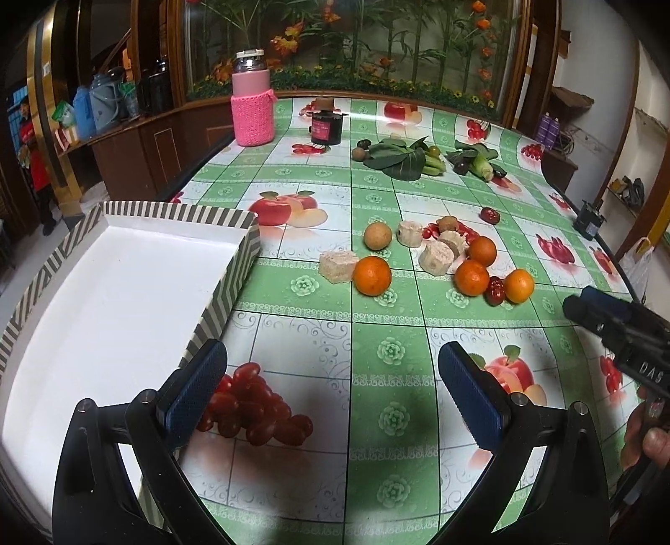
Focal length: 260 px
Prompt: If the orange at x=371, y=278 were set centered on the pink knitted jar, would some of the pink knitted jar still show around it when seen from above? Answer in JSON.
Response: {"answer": "yes"}

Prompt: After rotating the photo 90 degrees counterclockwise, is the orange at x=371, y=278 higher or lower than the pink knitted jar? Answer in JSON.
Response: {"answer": "higher"}

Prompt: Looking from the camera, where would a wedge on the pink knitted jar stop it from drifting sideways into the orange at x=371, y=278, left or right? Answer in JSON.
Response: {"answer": "right"}

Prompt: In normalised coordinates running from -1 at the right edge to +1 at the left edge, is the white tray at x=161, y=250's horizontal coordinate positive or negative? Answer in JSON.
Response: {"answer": "positive"}

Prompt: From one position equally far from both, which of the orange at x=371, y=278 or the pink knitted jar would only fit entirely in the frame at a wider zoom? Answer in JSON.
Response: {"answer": "the pink knitted jar"}

